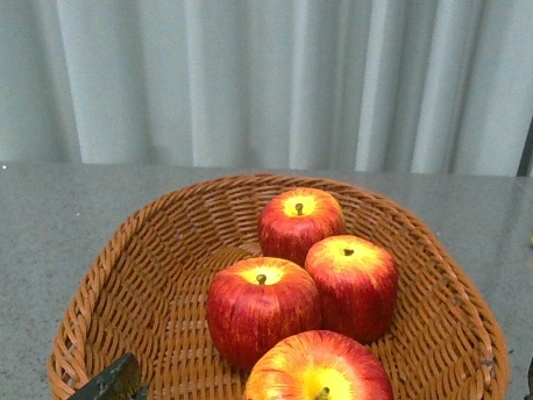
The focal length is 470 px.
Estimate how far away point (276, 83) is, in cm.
64.8
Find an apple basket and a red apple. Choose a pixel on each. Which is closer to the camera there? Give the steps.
Apple basket: at (139, 301), depth ≈ 32.3 cm
Red apple: at (263, 299), depth ≈ 26.0 cm
Comparison: 26.0 < 32.3
Answer: red apple
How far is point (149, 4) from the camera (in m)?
0.606
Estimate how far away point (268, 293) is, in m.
0.263
